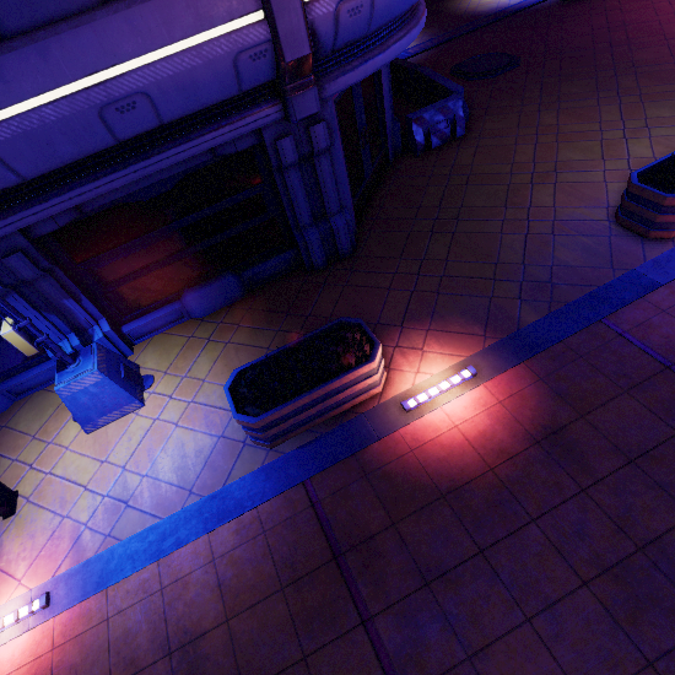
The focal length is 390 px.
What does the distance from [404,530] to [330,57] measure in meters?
6.44

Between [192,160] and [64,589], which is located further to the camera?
[192,160]

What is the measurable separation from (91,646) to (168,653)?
3.38 ft

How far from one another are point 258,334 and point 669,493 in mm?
6166

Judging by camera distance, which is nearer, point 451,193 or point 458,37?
point 451,193

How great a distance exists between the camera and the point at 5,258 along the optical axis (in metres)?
5.57

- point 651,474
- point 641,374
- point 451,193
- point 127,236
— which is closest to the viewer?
point 651,474

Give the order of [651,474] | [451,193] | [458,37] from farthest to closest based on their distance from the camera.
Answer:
[458,37] > [451,193] > [651,474]

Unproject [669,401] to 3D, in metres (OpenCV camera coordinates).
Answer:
(4.17, 0.82, 5.06)

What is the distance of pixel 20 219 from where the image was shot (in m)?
5.07

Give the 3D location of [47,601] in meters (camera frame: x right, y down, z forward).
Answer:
(-3.70, 3.37, 4.78)

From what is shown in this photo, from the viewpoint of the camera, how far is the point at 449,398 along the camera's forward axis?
5.65 meters

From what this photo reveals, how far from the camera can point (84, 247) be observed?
6509 mm

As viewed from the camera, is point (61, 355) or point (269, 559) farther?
point (61, 355)

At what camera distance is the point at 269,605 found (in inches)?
172

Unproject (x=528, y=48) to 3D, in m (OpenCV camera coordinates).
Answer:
(6.35, -9.64, 13.67)

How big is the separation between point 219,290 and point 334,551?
17.1ft

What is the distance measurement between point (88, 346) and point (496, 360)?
6519 mm

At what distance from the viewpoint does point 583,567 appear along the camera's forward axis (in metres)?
4.09

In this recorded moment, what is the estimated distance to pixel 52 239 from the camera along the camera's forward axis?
6.15 metres

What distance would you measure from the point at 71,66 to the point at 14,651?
22.4 feet

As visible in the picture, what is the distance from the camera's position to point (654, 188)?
667 cm

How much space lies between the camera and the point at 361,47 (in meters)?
5.95
